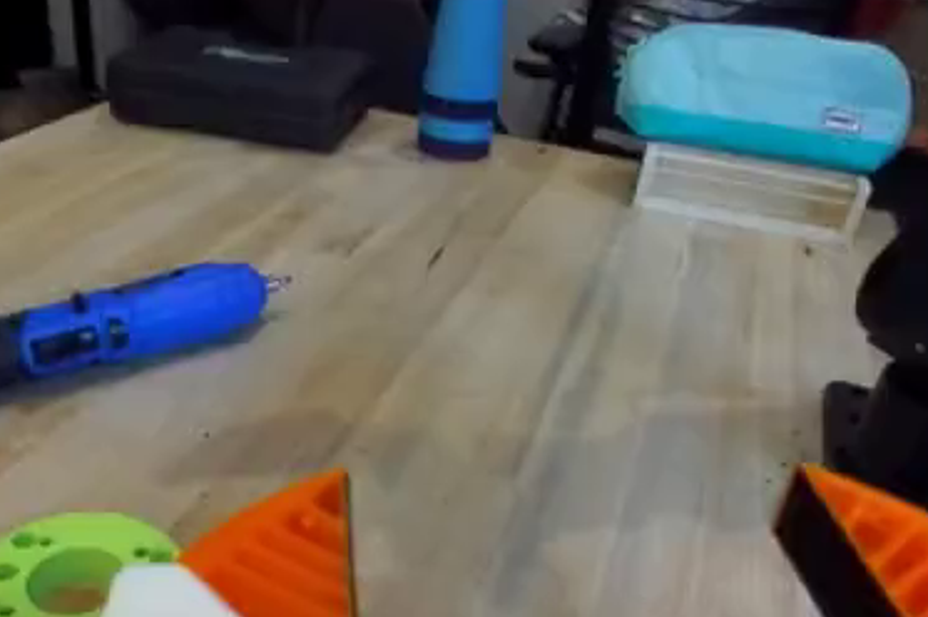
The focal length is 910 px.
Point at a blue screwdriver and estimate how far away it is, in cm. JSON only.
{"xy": [172, 312], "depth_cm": 51.5}
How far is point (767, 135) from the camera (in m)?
0.753
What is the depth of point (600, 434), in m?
0.517
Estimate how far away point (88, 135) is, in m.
0.854
